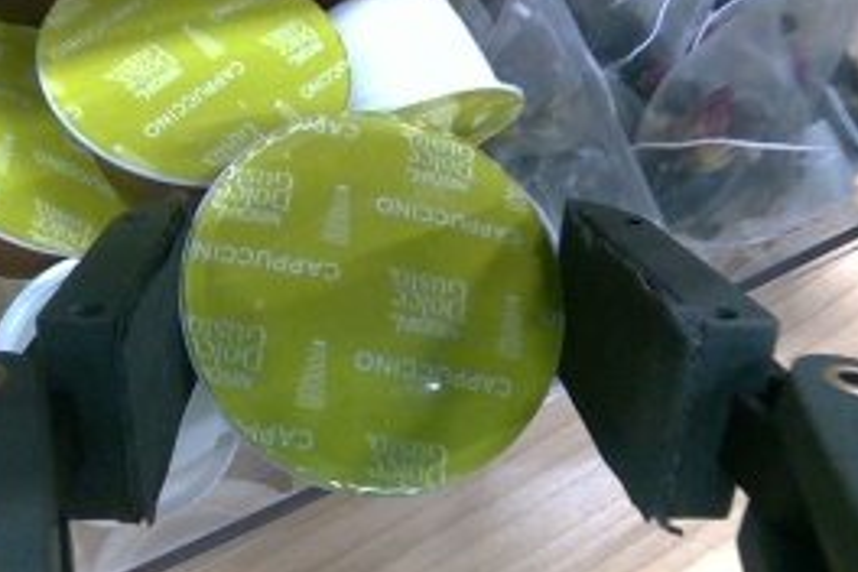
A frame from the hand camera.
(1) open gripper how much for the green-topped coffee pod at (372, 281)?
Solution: 1.9 in
